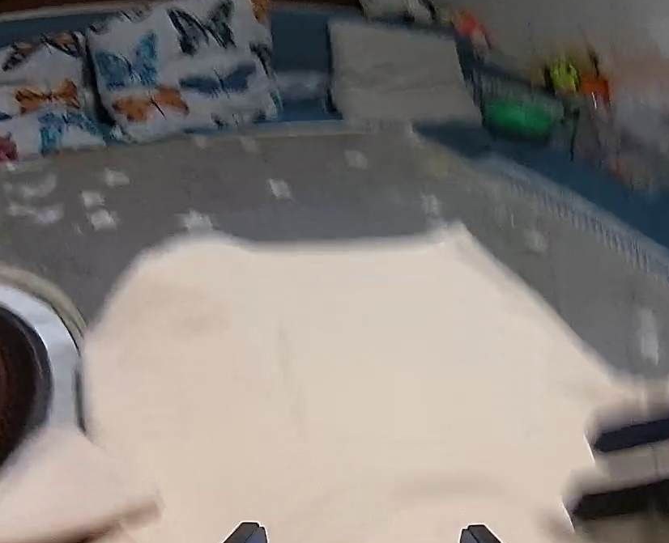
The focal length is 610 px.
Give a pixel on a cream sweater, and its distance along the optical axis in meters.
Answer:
(347, 389), 0.280 meters

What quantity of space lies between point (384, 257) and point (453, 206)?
0.523 ft

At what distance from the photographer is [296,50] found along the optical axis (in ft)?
6.773

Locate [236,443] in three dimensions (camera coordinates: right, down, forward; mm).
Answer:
(-41, 70, 238)

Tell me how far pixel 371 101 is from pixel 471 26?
78.0 centimetres

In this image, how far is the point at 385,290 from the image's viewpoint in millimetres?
365

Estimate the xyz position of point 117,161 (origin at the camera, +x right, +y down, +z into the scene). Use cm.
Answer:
(-20.0, -10.9, 53.2)

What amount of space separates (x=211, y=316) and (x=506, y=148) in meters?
1.854

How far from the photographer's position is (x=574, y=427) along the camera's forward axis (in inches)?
10.47

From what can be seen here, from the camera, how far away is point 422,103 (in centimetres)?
218.6

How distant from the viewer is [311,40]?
2.082 meters

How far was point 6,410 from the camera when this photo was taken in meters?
0.247

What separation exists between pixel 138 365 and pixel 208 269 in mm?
95

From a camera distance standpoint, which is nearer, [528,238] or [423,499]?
[423,499]

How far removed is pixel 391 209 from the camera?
505 millimetres

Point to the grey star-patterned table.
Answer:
(233, 203)

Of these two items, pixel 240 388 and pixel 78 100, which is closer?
pixel 240 388

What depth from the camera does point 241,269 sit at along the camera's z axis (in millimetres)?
361

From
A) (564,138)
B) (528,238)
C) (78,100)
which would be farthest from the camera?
(564,138)
